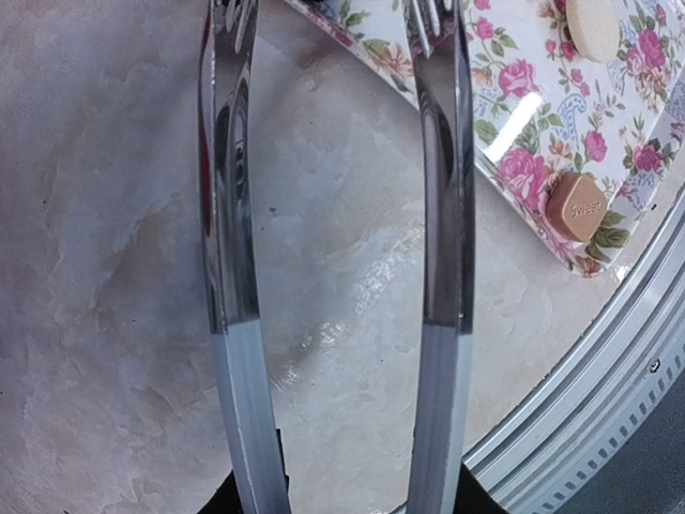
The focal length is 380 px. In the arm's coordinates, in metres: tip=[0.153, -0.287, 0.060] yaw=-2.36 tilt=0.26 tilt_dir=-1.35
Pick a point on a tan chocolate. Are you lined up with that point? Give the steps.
Tan chocolate: at (576, 206)
Spot straight below the gripper: (326, 351)
Error right in the image ≈ 0.104 m
Error up in the image ≈ 0.058 m
Image right, in the arm's axes = (cos(yaw), sin(yaw)) = (cos(-2.36), sin(-2.36)) = (-0.710, -0.704)
Image up, in the arm's axes = (-sin(yaw), cos(yaw)) = (0.704, -0.710)
Move = error right × image right + error up × image up = 0.104 × (-0.710, -0.704) + 0.058 × (0.704, -0.710) = (-0.033, -0.114) m
Target = tip + move = (0.153, -0.287) + (-0.033, -0.114) = (0.120, -0.401) m
Distance to move = √((-0.033)² + (-0.114)²) = 0.119 m
Lined up (within 0.02 m)? 0.119 ≥ 0.02, so no
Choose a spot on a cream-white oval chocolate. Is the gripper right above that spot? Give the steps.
Cream-white oval chocolate: at (593, 20)
Spot straight below the gripper: (326, 351)
Error right in the image ≈ 0.110 m
Error up in the image ≈ 0.138 m
Image right, in the arm's axes = (cos(yaw), sin(yaw)) = (cos(-2.36), sin(-2.36)) = (-0.710, -0.704)
Image up, in the arm's axes = (-sin(yaw), cos(yaw)) = (0.704, -0.710)
Move = error right × image right + error up × image up = 0.110 × (-0.710, -0.704) + 0.138 × (0.704, -0.710) = (0.019, -0.175) m
Target = tip + move = (0.153, -0.287) + (0.019, -0.175) = (0.172, -0.462) m
Distance to move = √(0.019² + (-0.175)²) = 0.176 m
Lined up (within 0.02 m)? 0.176 ≥ 0.02, so no
